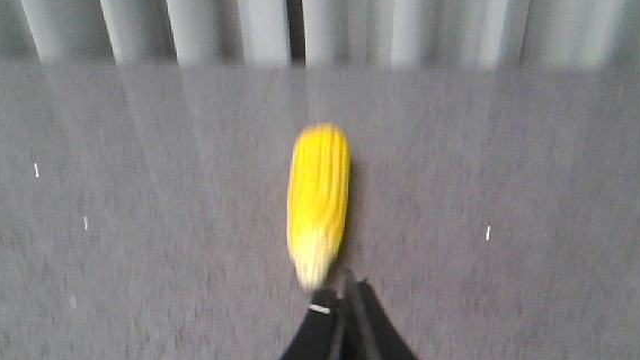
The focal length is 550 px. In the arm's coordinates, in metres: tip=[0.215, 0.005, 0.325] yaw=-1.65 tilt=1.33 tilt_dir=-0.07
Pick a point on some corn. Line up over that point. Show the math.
Corn: at (318, 191)
Spot straight below the gripper: below the picture
Error right in the picture ≈ -0.027 m
Error up in the picture ≈ 0.273 m
Picture right, in the arm's axes = (cos(yaw), sin(yaw)) = (cos(-1.65), sin(-1.65)) = (-0.079, -0.997)
Picture up, in the arm's axes = (-sin(yaw), cos(yaw)) = (0.997, -0.079)
Move = error right × picture right + error up × picture up = -0.027 × (-0.079, -0.997) + 0.273 × (0.997, -0.079) = (0.274, 0.005) m
Goal = tip + move = (0.215, 0.005) + (0.274, 0.005) = (0.489, 0.010) m
Distance to move = √(0.274² + 0.005²) = 0.274 m
Already lined up (within 0.02 m)? 0.274 ≥ 0.02, so no
